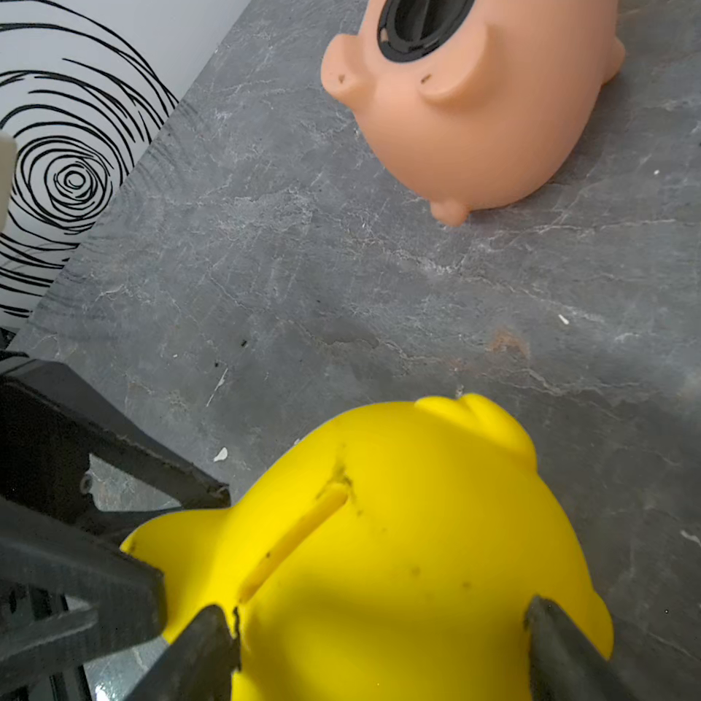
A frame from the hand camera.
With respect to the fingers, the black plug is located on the right.
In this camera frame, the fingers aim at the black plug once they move up.
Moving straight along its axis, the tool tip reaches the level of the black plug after 0.154 m.
